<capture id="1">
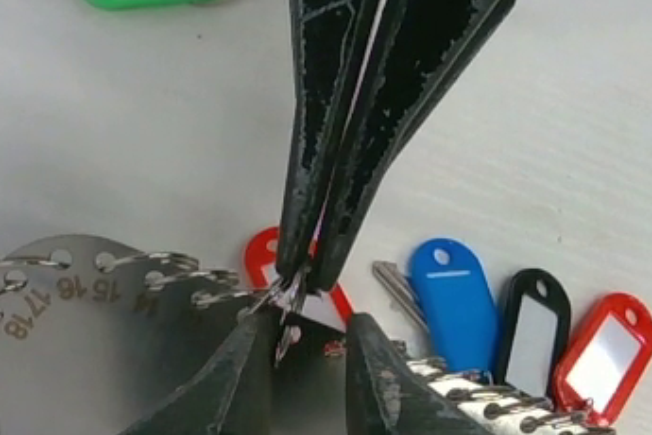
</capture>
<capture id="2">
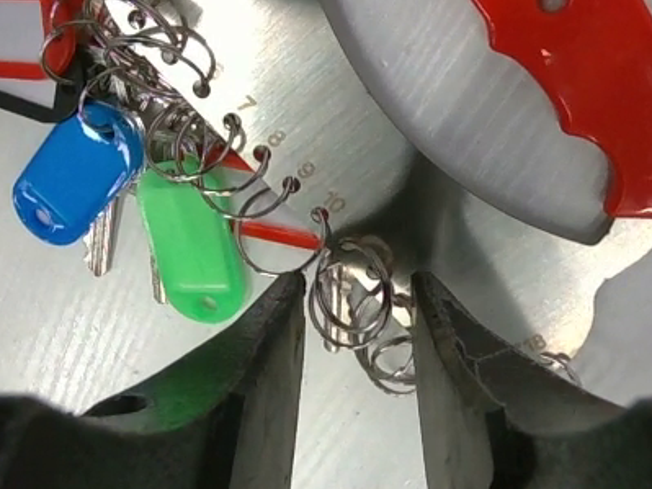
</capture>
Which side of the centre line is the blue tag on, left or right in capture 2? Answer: left
